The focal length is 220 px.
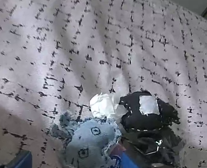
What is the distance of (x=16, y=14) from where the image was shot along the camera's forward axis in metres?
0.281

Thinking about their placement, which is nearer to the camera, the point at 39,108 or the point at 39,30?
the point at 39,108

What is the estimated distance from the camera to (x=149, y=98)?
0.222 metres

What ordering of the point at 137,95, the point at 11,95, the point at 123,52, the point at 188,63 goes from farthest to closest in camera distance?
the point at 188,63 → the point at 123,52 → the point at 137,95 → the point at 11,95

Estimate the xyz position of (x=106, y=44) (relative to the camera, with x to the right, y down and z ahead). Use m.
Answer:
(0.004, -0.055, 0.304)

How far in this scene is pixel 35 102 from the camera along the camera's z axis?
212mm

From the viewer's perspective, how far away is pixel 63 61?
253 millimetres

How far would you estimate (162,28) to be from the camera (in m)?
0.380

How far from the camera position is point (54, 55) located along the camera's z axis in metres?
0.255

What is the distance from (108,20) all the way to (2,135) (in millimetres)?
246

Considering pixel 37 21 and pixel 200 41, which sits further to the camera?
pixel 200 41

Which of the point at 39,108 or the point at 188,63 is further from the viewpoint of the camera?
the point at 188,63

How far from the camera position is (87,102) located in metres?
0.236

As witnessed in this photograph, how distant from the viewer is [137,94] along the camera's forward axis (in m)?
0.229

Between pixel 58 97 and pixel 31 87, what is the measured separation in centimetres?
3.2

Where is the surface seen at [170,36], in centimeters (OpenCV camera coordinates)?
(12.1, -8.6, 37.5)

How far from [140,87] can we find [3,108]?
171mm

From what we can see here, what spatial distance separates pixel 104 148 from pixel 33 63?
0.428ft

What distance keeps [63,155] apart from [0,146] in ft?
0.188

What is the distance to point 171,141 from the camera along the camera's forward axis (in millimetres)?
211

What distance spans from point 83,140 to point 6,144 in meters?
0.068

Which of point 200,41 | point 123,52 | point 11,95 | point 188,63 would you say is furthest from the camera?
point 200,41

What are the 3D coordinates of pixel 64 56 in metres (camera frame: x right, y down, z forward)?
(-0.045, -0.033, 0.259)
